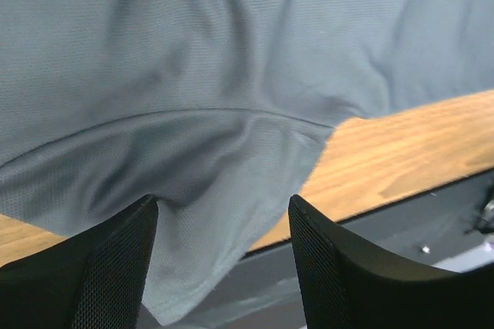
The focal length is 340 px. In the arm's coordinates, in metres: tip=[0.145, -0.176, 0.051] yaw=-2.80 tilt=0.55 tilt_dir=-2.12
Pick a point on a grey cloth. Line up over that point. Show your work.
Grey cloth: at (189, 76)
Spot straight below the gripper: (189, 159)
Offset right in the image ≈ 0.003 m
Offset up in the image ≈ 0.045 m
Image right, in the arm's axes = (cos(yaw), sin(yaw)) = (cos(-2.80), sin(-2.80)) = (-0.942, -0.335)
Image up, in the arm's axes = (-sin(yaw), cos(yaw)) = (0.335, -0.942)
Move = offset right × image right + offset up × image up = 0.003 × (-0.942, -0.335) + 0.045 × (0.335, -0.942) = (0.012, -0.043) m
New position = tip + move = (0.145, -0.176) + (0.012, -0.043) = (0.157, -0.219) m
Distance to move = √(0.012² + (-0.043)²) = 0.045 m
Lined up to begin with (within 0.02 m)? 0.045 ≥ 0.02, so no
